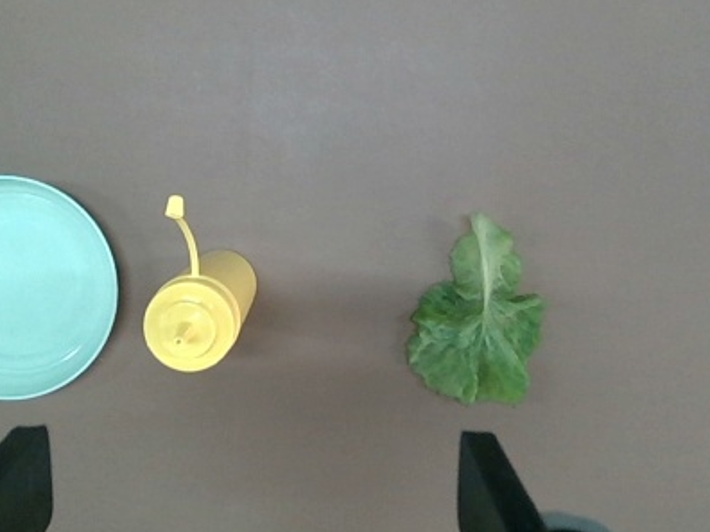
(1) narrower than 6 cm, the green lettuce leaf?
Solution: no
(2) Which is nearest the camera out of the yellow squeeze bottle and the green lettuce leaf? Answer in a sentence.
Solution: The yellow squeeze bottle and the green lettuce leaf differ in depth, and the closer of them is the yellow squeeze bottle.
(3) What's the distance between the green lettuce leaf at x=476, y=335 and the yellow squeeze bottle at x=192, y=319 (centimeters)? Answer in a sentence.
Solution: As the crow flies, the green lettuce leaf at x=476, y=335 to the yellow squeeze bottle at x=192, y=319 is 27.7 cm.
